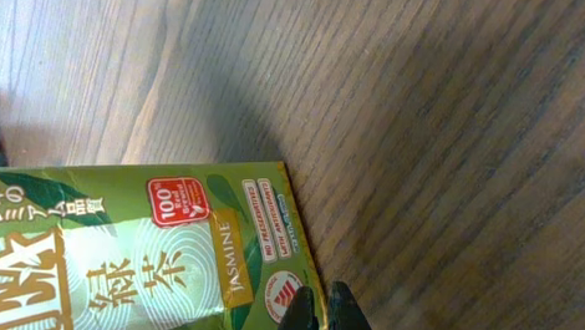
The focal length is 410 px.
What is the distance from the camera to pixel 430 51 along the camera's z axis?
0.325 ft

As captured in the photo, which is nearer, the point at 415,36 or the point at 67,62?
the point at 415,36

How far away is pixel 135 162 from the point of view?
212 mm

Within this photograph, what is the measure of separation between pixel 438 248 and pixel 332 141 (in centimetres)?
4.3

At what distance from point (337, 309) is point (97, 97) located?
22.1 cm

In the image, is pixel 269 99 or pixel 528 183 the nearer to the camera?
pixel 528 183

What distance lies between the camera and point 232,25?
15.5 cm

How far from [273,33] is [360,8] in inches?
1.42

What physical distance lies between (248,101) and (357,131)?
5.0 centimetres

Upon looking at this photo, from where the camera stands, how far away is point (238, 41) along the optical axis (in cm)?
15.2

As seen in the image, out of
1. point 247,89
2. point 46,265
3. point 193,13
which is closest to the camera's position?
point 46,265

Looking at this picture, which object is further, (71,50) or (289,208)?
(71,50)

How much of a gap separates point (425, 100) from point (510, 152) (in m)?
0.024

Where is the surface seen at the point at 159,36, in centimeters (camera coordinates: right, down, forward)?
(-6.2, -6.0, 19.4)

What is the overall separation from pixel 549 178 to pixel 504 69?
0.026 metres

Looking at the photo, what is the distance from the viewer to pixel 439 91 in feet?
0.319

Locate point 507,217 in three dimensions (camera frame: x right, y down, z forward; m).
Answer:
(0.048, 0.012, 0.086)

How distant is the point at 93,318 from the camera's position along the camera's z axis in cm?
8.4

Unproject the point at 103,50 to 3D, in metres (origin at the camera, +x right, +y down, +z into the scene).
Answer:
(-0.109, -0.066, 0.239)

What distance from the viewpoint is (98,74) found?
24.6 cm

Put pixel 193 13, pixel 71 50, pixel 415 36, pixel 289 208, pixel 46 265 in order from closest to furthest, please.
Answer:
pixel 46 265 < pixel 415 36 < pixel 289 208 < pixel 193 13 < pixel 71 50

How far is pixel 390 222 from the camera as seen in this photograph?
4.21 inches

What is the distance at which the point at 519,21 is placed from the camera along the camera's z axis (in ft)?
0.278
